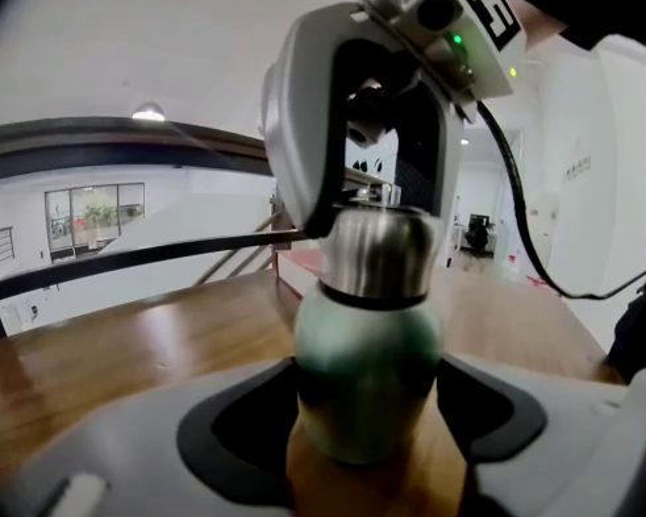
Could you estimate how far the travel cup near x=367, y=365 is from the camera?
~7.3 cm
Can you tell how far the point at x=192, y=376 is from the camera?
~14.2 cm
how far away is the point at x=441, y=95 from the camera in this shot
~7.9 cm
Which of the point at x=495, y=115 and the point at x=503, y=316 is at the front, depth-wise?
The point at x=503, y=316
Give the 3D distance separating the travel cup near x=367, y=365 and the point at x=495, y=115.
~369.8 cm
